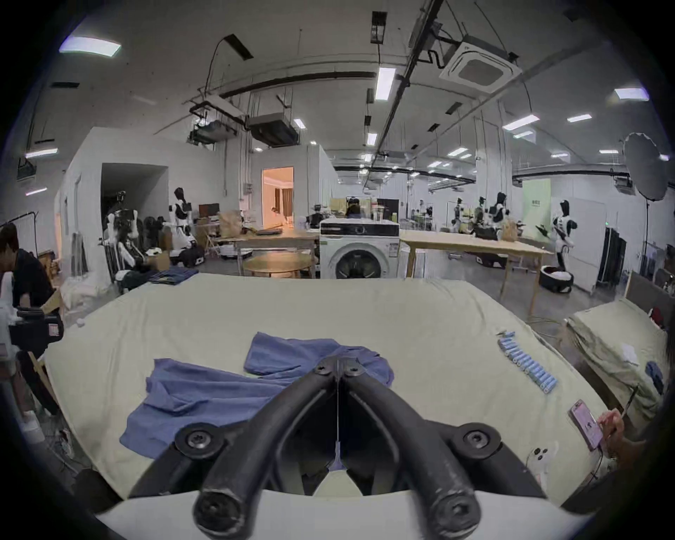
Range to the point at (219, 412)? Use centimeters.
27.3 centimeters
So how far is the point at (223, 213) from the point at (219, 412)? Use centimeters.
163.9 centimeters
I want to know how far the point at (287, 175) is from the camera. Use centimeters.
610.0 centimeters
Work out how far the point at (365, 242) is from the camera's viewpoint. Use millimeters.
1412 millimeters
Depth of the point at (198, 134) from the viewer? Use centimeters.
379.4 centimeters
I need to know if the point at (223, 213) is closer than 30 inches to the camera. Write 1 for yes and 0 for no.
0
